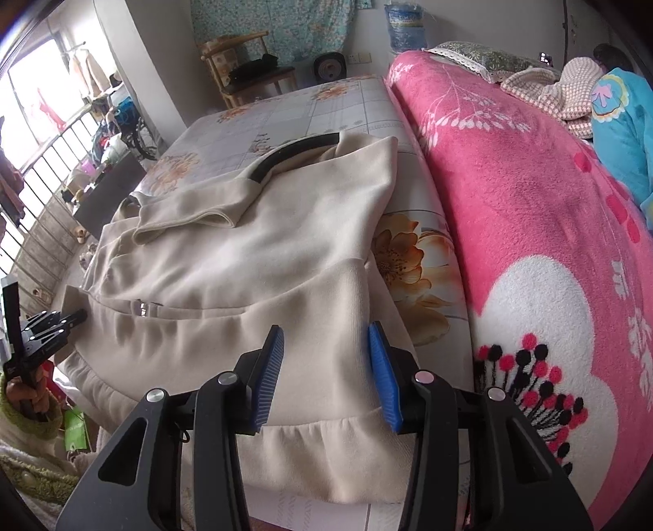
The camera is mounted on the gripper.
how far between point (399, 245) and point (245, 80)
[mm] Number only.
1509

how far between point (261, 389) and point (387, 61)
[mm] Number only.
2096

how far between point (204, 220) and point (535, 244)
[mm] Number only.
322

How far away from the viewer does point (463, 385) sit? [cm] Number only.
12.5

